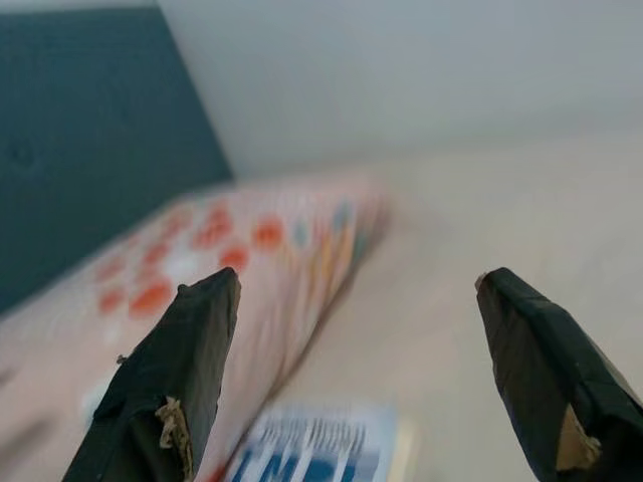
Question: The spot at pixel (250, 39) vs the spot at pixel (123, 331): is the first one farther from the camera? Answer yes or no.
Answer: Yes

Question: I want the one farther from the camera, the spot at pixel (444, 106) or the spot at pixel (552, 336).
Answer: The spot at pixel (444, 106)

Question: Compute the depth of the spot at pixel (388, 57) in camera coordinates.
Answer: 79 centimeters

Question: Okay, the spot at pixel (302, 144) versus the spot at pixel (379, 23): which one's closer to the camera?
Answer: The spot at pixel (379, 23)

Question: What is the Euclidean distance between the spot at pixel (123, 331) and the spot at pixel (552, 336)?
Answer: 31 centimeters

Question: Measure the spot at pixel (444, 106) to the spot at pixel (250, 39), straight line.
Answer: 43 centimeters

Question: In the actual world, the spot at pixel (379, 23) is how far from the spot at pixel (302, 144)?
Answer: 30 centimeters

